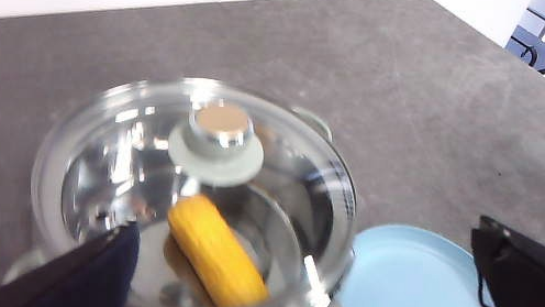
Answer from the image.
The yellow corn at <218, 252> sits 30 centimeters from the gripper's fingertips.
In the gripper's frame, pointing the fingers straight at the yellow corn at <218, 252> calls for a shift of 7 centimeters left and 16 centimeters down.
